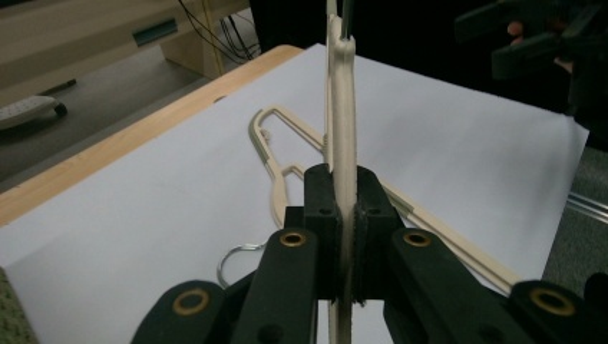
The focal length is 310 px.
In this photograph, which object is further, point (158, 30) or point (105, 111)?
point (105, 111)

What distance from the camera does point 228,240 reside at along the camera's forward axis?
33.8cm

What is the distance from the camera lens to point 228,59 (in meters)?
1.802

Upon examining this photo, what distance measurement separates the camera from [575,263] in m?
0.937

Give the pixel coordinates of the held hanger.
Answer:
(342, 108)

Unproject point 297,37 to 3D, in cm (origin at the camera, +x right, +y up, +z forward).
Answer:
(-3.0, 58.7, 135.8)

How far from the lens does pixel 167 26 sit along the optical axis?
4.674 feet

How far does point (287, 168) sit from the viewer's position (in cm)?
40.3

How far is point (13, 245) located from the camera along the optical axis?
1.132 ft

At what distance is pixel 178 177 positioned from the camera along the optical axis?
1.342 feet

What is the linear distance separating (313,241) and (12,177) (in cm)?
173.2

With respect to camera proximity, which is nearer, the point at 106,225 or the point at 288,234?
the point at 288,234

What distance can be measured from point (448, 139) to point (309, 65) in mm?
306

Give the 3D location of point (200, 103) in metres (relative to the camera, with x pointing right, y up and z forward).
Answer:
(-0.188, 0.123, 0.561)

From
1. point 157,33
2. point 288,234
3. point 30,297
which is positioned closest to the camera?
point 288,234

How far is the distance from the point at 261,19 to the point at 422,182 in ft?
4.400

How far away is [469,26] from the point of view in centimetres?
31.5

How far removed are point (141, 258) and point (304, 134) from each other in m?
0.261
